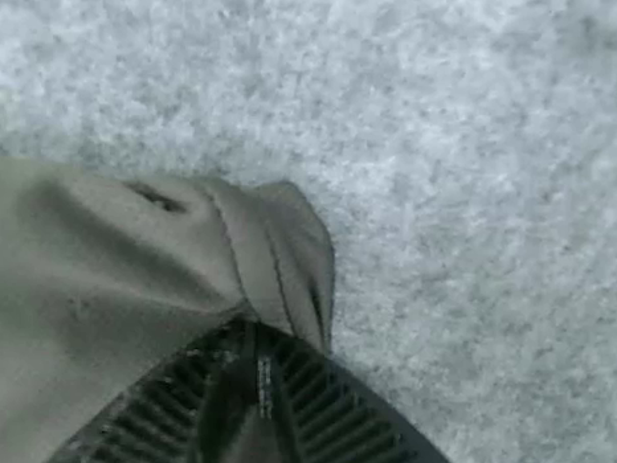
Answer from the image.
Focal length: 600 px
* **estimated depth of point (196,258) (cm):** 11.2
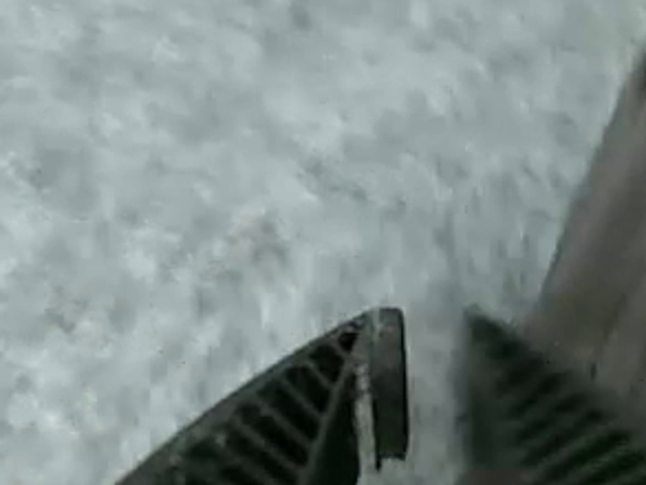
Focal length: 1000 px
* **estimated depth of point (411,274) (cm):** 13.7
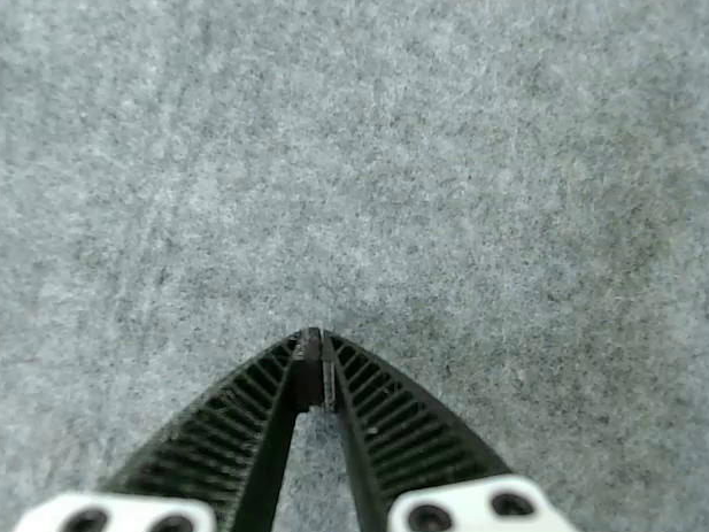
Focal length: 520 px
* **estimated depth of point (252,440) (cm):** 9.0
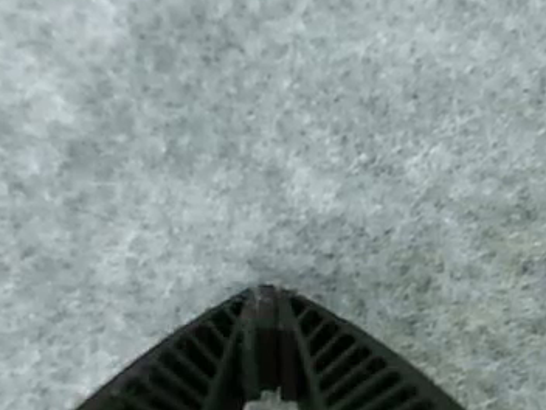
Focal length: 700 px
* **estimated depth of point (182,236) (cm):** 11.5
